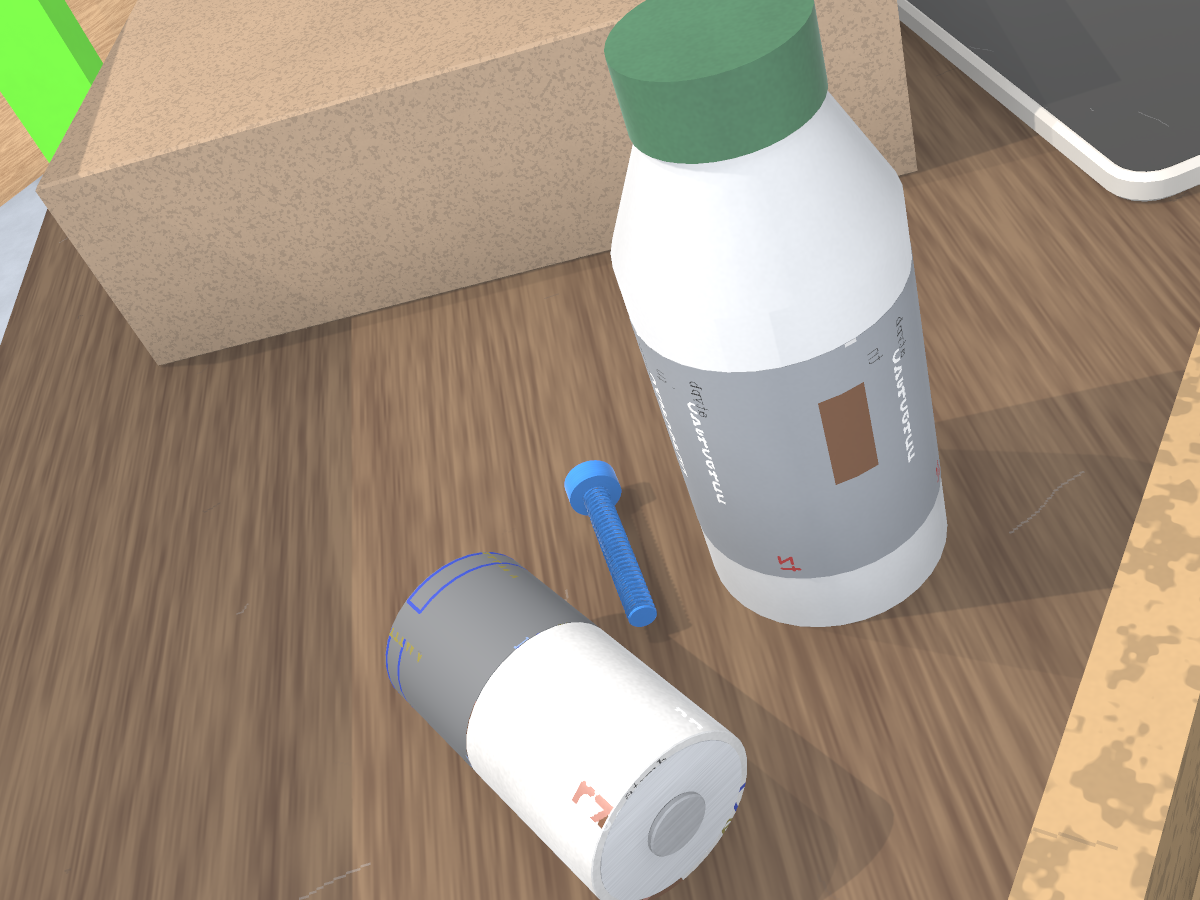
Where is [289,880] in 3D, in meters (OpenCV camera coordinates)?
(-0.057, 0.079, 0.227)

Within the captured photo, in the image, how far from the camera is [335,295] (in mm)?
344

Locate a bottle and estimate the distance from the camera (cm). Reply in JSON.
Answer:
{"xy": [776, 310], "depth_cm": 18.0}

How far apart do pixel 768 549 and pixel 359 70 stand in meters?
0.172

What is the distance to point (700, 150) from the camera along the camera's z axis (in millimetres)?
172

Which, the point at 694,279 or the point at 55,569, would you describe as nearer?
the point at 694,279

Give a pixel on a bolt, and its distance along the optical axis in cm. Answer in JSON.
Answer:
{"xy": [599, 503], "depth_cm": 26.0}

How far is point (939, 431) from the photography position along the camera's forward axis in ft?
0.849

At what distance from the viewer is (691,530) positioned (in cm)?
25.9

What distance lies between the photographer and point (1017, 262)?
289 millimetres

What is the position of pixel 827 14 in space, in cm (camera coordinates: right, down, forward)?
(5.4, -10.3, 29.2)

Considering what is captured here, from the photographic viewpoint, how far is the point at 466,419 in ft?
1.000

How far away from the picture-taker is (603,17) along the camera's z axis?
29.5cm

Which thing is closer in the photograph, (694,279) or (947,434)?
(694,279)

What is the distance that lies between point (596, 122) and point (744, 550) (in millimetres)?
135

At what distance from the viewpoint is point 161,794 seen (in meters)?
0.249

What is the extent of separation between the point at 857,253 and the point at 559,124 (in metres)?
0.148

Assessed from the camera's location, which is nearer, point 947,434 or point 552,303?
point 947,434

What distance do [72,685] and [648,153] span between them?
187 millimetres
